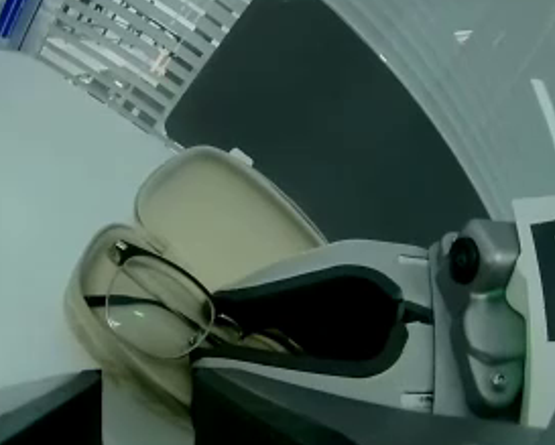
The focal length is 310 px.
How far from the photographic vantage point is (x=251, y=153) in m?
0.408

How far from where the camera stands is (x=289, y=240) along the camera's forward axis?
0.194 meters

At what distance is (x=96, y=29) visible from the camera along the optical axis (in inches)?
12.38

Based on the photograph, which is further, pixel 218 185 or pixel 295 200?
pixel 295 200

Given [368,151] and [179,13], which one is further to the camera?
[368,151]

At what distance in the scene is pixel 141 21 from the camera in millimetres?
330

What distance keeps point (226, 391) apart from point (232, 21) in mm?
421

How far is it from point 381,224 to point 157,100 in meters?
0.381

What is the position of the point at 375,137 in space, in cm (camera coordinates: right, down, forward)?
(13.6, -11.3, 43.6)

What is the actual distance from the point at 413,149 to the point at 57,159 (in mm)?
453

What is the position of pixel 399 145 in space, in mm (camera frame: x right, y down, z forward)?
(174, -105, 451)

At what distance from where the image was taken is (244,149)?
0.403 metres

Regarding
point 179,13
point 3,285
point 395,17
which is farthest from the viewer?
point 395,17

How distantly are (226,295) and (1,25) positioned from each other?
1.304 ft

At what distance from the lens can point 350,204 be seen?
1.581ft

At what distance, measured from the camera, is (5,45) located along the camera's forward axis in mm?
246

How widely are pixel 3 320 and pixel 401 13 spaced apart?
1.806 feet

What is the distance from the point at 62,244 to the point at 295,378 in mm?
139

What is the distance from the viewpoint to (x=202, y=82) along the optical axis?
0.347 meters

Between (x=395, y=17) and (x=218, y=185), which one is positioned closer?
(x=218, y=185)

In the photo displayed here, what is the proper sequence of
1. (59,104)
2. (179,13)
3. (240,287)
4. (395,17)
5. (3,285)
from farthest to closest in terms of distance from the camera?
(395,17)
(179,13)
(59,104)
(240,287)
(3,285)

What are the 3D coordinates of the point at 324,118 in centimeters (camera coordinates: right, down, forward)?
(6.4, -13.1, 40.7)

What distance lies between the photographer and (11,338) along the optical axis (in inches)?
3.44
